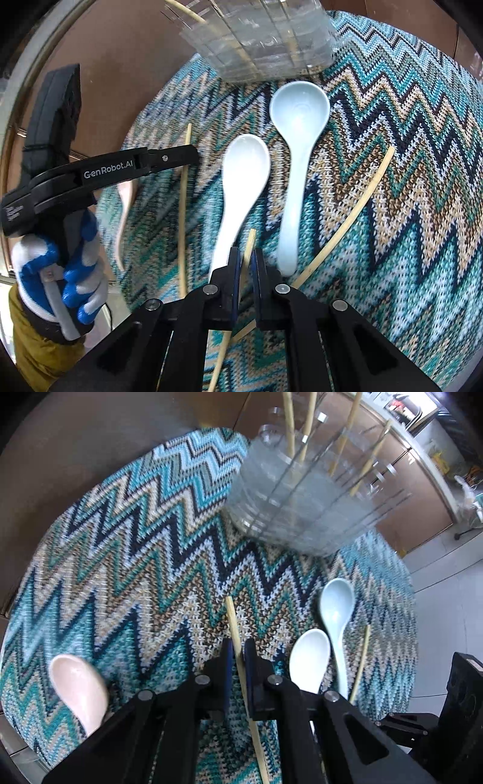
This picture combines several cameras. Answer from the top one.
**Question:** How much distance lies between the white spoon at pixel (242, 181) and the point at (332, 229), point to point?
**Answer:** about 78 millimeters

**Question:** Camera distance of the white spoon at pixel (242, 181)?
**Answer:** about 147 millimeters

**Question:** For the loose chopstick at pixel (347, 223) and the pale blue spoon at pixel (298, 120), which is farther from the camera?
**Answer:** the pale blue spoon

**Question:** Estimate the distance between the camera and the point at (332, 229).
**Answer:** about 117 millimeters

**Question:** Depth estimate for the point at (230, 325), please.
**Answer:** about 65 millimeters

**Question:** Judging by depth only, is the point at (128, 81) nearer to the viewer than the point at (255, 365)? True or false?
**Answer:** false

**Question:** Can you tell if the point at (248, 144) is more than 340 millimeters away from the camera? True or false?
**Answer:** false

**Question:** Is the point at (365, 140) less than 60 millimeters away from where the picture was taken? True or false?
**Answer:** false

